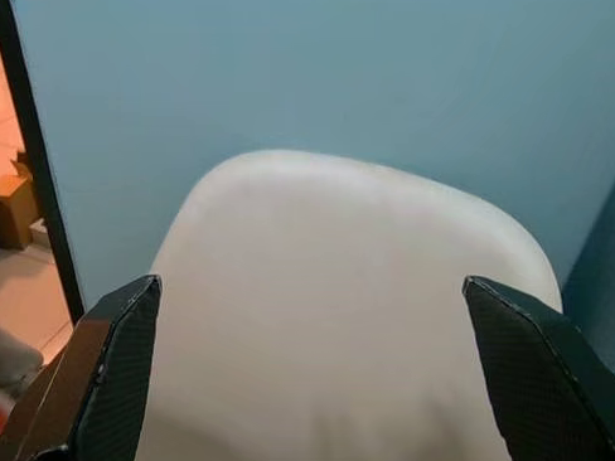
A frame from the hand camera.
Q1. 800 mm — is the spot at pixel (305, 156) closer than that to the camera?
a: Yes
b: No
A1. a: Yes

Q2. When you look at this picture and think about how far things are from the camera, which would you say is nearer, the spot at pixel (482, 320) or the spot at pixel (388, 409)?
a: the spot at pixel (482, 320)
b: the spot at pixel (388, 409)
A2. a: the spot at pixel (482, 320)

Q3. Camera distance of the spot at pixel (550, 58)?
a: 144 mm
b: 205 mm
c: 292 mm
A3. c: 292 mm

